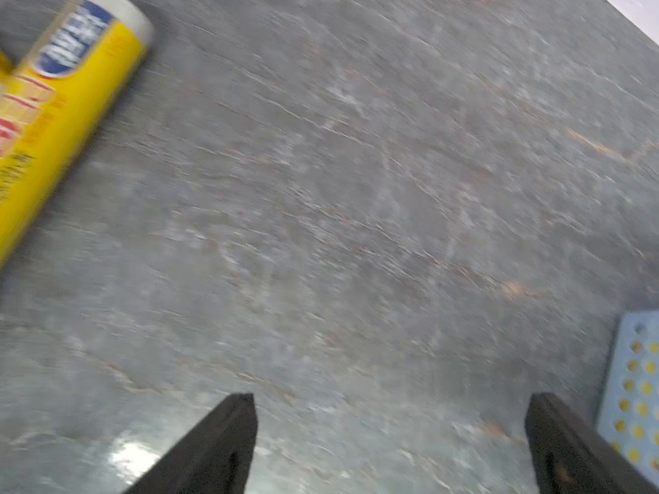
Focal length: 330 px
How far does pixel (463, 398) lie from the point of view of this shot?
Approx. 243 mm.
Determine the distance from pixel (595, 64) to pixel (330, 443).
Approx. 442 mm.
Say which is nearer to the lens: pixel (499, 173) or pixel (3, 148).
Pixel (3, 148).
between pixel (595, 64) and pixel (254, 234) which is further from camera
Pixel (595, 64).
